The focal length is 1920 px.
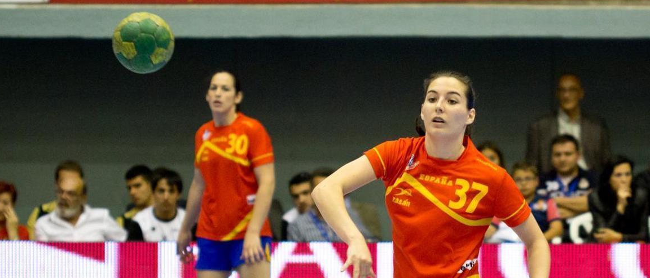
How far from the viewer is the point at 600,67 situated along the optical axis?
19.6m

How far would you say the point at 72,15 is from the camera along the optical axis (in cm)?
1761

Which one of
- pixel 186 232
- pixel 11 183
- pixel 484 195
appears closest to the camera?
pixel 484 195

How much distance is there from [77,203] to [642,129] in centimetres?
637

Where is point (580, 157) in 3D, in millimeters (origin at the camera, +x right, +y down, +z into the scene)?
(2348, 166, 17600)

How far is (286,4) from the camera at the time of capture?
57.9 ft

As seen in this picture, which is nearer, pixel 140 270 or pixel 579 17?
pixel 140 270

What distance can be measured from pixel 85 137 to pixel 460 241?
1275 centimetres

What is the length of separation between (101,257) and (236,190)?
2.26 metres

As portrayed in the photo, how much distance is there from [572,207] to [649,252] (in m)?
2.34

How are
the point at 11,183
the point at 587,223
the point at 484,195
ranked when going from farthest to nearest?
the point at 11,183
the point at 587,223
the point at 484,195

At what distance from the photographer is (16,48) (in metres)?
20.3

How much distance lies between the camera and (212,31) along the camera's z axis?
1751cm

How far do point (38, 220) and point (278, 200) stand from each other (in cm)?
373

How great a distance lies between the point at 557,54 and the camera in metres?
19.6

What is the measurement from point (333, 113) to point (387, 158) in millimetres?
12209

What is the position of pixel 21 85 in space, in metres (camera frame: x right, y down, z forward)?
(-3.20, -0.57, 20.24)

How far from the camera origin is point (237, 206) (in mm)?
12177

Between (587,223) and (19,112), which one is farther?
(19,112)

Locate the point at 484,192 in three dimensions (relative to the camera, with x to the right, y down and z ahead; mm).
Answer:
(637, 212, 7662)

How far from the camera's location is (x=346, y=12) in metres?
17.4

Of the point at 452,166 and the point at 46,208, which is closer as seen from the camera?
the point at 452,166

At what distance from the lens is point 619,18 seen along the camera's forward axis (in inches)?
677
